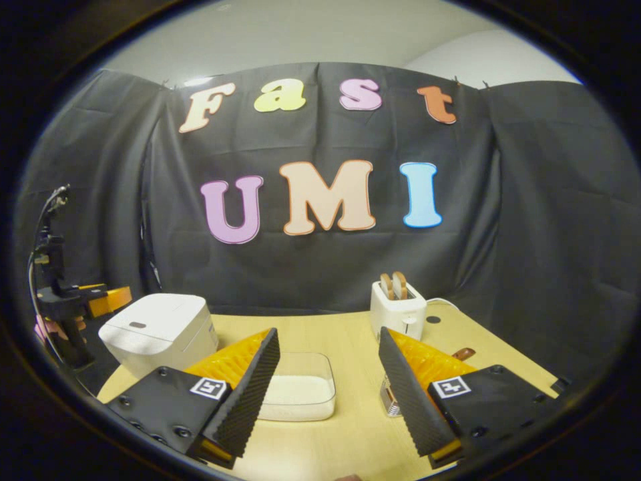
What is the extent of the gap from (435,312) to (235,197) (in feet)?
3.030

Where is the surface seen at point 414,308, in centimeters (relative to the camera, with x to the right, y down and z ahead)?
(23.8, 19.7, 47.5)

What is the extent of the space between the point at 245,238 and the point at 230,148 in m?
0.438

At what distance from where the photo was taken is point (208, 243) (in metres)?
0.813

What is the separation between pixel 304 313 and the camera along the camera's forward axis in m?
0.841

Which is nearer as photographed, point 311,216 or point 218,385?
point 218,385

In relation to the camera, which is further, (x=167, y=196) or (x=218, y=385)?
(x=167, y=196)

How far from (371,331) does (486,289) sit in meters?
0.671

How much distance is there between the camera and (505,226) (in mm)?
721

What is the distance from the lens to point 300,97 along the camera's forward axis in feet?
2.397

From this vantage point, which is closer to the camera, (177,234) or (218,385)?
(218,385)

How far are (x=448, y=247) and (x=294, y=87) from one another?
3.466 ft

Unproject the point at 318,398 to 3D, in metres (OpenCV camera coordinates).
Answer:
(-0.010, 0.381, 0.333)

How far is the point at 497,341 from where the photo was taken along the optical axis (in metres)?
0.414

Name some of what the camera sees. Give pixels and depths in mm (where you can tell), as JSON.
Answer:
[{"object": "white toaster", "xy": [398, 307], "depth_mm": 488}, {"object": "spoon handle", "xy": [464, 353]}, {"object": "rice cooker", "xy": [162, 330], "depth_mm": 313}, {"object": "wooden table", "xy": [346, 334], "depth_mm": 609}, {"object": "chopstick holder", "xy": [388, 401], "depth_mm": 259}]

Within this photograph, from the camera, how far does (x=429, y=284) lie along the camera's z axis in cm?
79.0

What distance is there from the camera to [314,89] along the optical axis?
72.7 cm

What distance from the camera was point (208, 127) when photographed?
2.422ft
